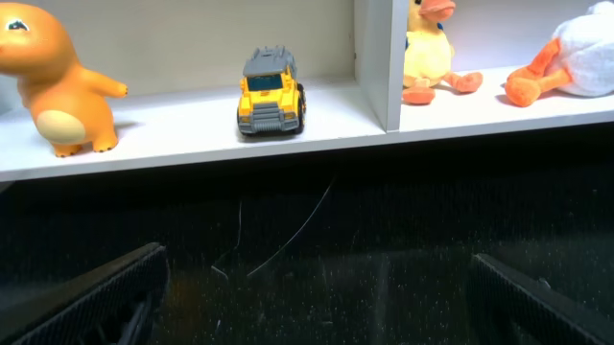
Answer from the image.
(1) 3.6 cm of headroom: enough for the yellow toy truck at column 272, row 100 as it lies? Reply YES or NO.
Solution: NO.
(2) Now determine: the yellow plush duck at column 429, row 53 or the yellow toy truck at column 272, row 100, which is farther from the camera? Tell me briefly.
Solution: That's the yellow plush duck.
